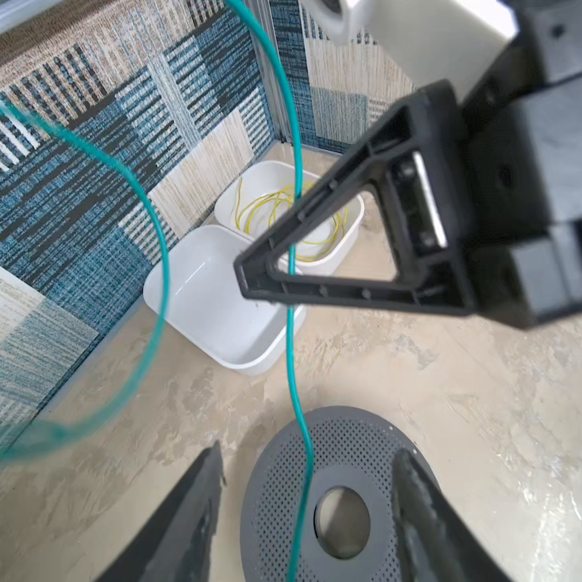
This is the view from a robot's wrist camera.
Question: With respect to the picture, does the white tub at pixel (235, 328) head down or up to reach the dark grey perforated spool at pixel (355, 439)?
Answer: down

Question: With respect to the dark grey perforated spool at pixel (355, 439), is the white tub at pixel (235, 328) on the right or the left as seen in the photo?
Answer: left

Question: To reach the white tub at pixel (235, 328), which is stationary, would the dark grey perforated spool at pixel (355, 439) move closer to the camera or farther from the camera?
Answer: farther

